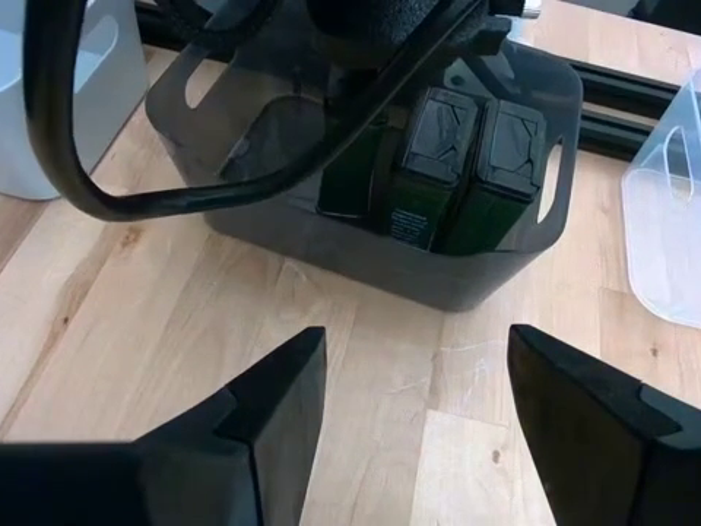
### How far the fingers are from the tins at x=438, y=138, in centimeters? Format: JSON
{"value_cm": 13}

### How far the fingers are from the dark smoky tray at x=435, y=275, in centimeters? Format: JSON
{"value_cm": 12}

